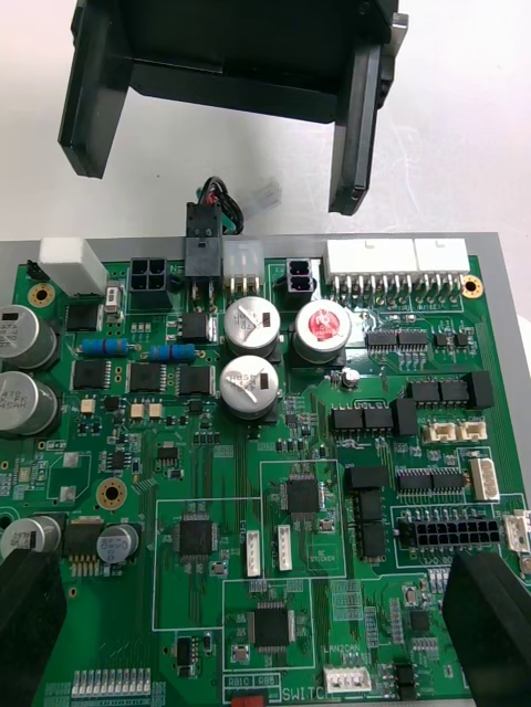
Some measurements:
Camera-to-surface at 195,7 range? 15.3 cm
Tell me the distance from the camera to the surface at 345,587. 12.8 cm
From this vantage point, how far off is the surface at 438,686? 12.1 cm
